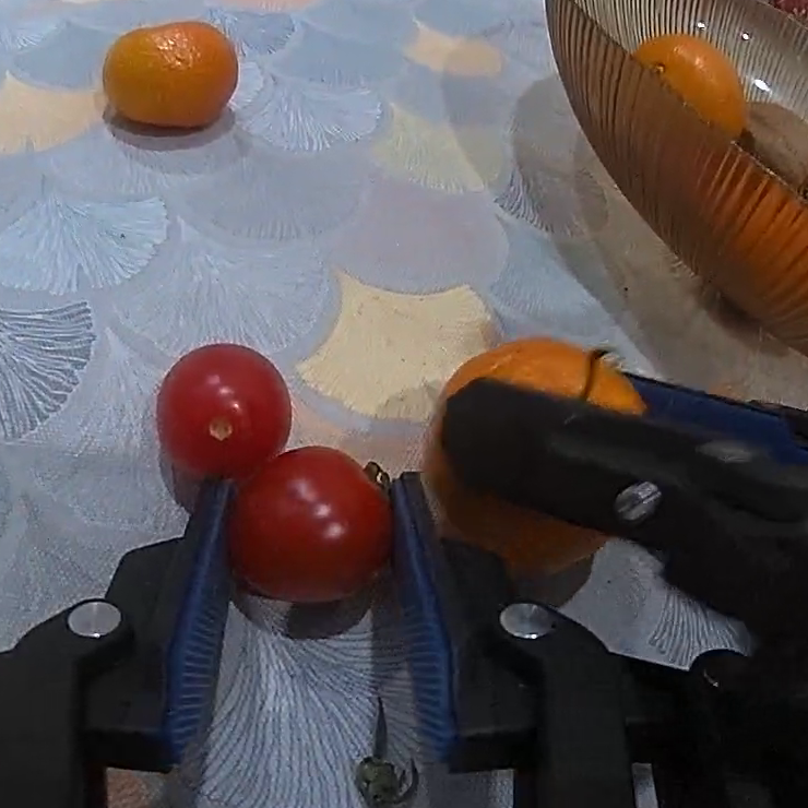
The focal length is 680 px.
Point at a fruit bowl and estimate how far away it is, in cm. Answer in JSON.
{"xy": [807, 285], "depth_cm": 14.2}
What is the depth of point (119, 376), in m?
0.15
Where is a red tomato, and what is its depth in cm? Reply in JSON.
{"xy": [309, 532], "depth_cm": 11.1}
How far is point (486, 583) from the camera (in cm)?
8.9
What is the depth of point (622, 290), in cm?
20.4
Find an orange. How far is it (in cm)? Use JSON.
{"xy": [170, 73], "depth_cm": 19.9}
